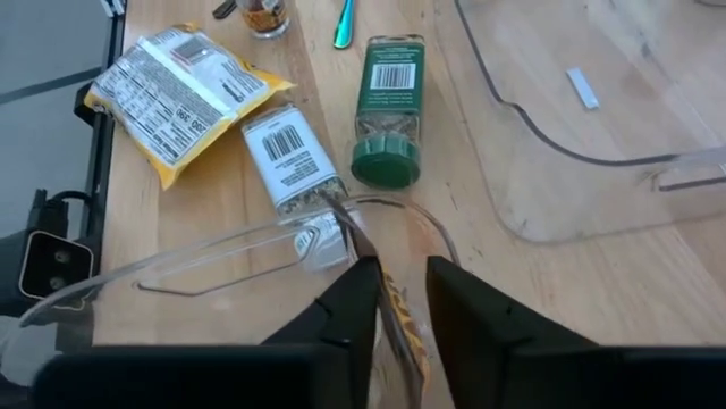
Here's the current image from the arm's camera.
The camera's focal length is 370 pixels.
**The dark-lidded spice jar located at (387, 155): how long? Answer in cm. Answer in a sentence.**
The longest measurement of the dark-lidded spice jar located at (387, 155) is around 11.1 cm.

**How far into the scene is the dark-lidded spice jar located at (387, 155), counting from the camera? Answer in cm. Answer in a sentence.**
Seen from the camera, the dark-lidded spice jar located at (387, 155) lies at a depth of 22.1 cm.

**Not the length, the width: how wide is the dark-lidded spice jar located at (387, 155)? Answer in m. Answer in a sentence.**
The dark-lidded spice jar located at (387, 155) has a width of 0.040 m.

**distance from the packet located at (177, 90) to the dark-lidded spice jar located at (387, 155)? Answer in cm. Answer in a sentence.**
The estimated distance from the dark-lidded spice jar located at (387, 155) to the packet located at (177, 90) is 17.5 cm.

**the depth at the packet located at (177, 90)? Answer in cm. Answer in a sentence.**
The packet located at (177, 90) is at a depth of 27.7 cm.

